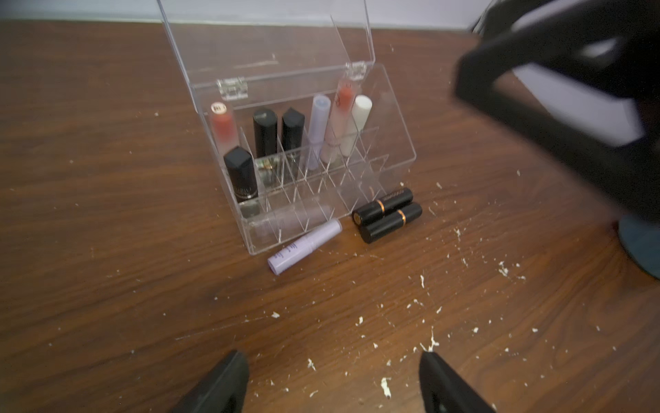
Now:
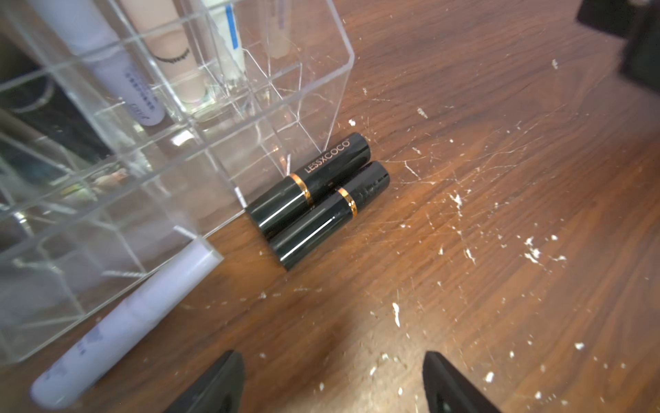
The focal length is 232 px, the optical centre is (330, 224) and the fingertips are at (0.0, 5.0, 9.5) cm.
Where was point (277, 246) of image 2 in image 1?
[369, 228]
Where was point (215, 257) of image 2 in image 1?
[340, 228]
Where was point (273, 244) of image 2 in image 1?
[367, 228]
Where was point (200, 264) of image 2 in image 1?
[335, 229]
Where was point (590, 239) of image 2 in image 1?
[542, 271]
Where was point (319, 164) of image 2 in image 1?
[389, 198]
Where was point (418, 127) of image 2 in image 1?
[436, 192]
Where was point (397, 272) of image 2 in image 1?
[423, 260]
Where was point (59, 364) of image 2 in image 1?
[279, 253]
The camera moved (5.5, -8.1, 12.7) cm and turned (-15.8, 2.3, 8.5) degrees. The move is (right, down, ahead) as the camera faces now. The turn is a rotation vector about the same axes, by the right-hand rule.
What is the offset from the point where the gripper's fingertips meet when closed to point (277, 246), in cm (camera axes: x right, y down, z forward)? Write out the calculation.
Match in image 1: (369, 228)
Lens distortion: small
Corrected for the turn = (369, 228) rotated by (15.8, -2.3, -8.5) degrees = (356, 158)
Shift in y = 158 - 246 = -88 px
Pixels from centre = 158 - 224 = -66 px
Depth = (focal length * move down - pixels from centre * move ahead) / shift = (232 * (-8.1) - (-66) * 12.7) / (-88) = (-1879.2 - (-838.2)) / (-88) = -1041 / (-88) = 11.8 cm
Right of the camera = (x - centre x) * depth / focal length = (277 - 330) * 11.8 / 232 = -2.7 cm
Down from the camera = (y - centre y) * depth / focal length = (246 - 224) * 11.8 / 232 = 1.1 cm
Offset = (right, down, depth) - fingertips = (-2.7, 1.1, 11.8) - (0.0, 5.0, 9.5) = (-2.7, -3.9, 2.3) cm
Between the fingers? no
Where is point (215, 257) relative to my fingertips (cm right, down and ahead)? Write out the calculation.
Match in image 1: (340, 228)
Lens distortion: small
Corrected for the turn = (340, 228) rotated by (15.8, -2.3, -8.5) degrees = (326, 162)
Shift in x = 326 - 215 = 111 px
Pixels from centre = 326 - 330 = -4 px
Depth = (focal length * move right - pixels from centre * move ahead) / shift = (232 * 5.5 - (-4) * 12.7) / 111 = (1276 - (-50.8)) / 111 = 1326.8 / 111 = 12.0 cm
Right of the camera = (x - centre x) * depth / focal length = (215 - 330) * 12.0 / 232 = -5.9 cm
Down from the camera = (y - centre y) * depth / focal length = (257 - 224) * 12.0 / 232 = 1.7 cm
Offset = (right, down, depth) - fingertips = (-5.9, 1.7, 12.0) - (0.0, 5.0, 9.5) = (-5.9, -3.3, 2.5) cm
Between the fingers? no
